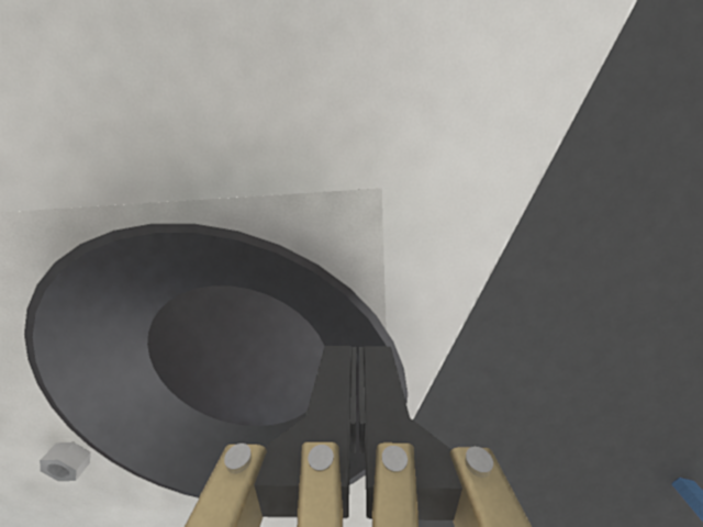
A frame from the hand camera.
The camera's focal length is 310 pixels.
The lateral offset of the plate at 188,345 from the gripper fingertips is 2.9 in to the left.
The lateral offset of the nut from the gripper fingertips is 6.3 in to the left.
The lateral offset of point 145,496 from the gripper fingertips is 5.3 in to the left.
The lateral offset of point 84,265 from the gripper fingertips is 3.5 in to the left.
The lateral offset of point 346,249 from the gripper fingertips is 0.2 in to the left.
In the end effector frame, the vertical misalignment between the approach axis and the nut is 4.2 in down.
